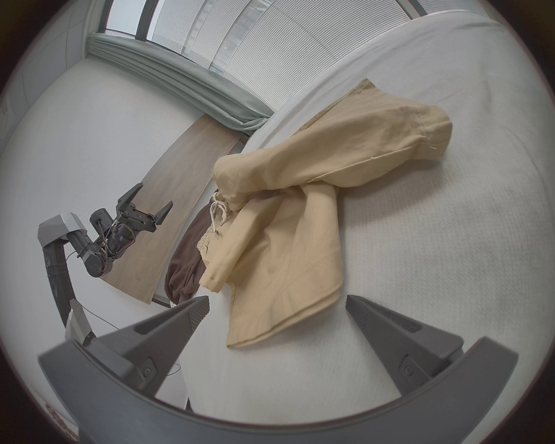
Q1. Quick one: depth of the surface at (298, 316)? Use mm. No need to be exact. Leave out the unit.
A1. 90

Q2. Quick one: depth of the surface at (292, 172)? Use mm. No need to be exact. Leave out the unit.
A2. 133

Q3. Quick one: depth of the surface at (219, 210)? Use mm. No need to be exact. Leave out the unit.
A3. 389

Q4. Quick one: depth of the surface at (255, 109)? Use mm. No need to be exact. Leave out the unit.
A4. 1020

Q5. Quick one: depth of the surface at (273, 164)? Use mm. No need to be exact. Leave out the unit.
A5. 136

